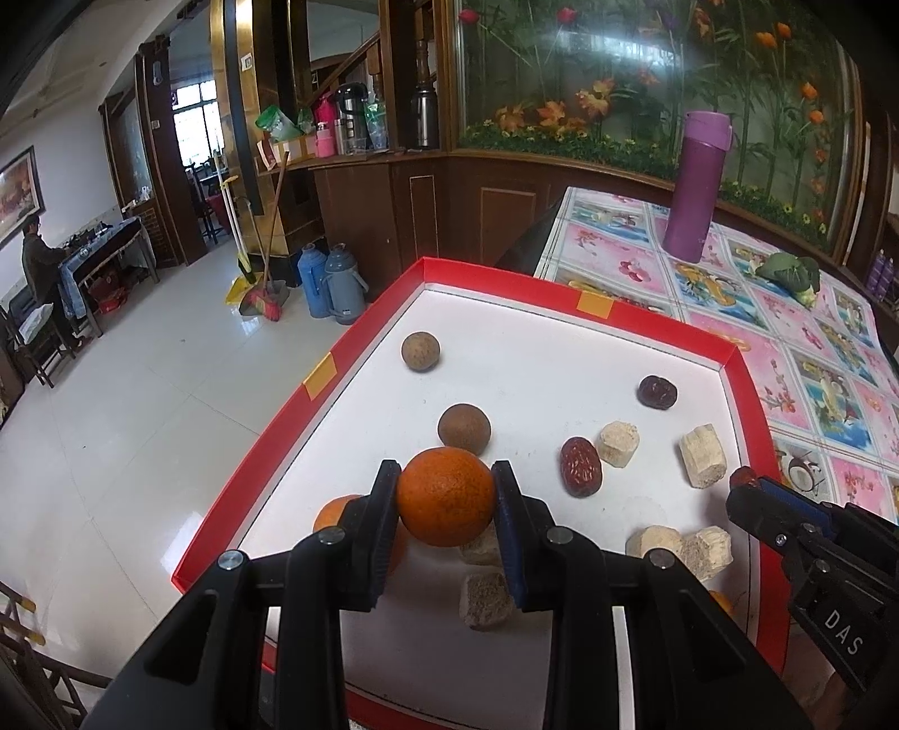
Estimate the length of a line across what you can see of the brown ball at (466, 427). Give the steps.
Actual size ≈ 2.5 cm
Opposite edges: (440, 418), (490, 436)
Size in the image = sqrt((490 - 440)^2 + (436 - 418)^2) = 53 px
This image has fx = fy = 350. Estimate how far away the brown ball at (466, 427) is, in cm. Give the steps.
Distance = focal length * actual size / size in the image = 350 * 2.5 / 53 = 16.5 cm
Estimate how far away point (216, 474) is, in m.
1.026
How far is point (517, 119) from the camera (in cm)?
105.8
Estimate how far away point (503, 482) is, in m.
0.104
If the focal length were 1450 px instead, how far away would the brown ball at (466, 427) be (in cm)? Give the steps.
Distance = focal length * actual size / size in the image = 1450 * 2.5 / 53 = 68.4 cm
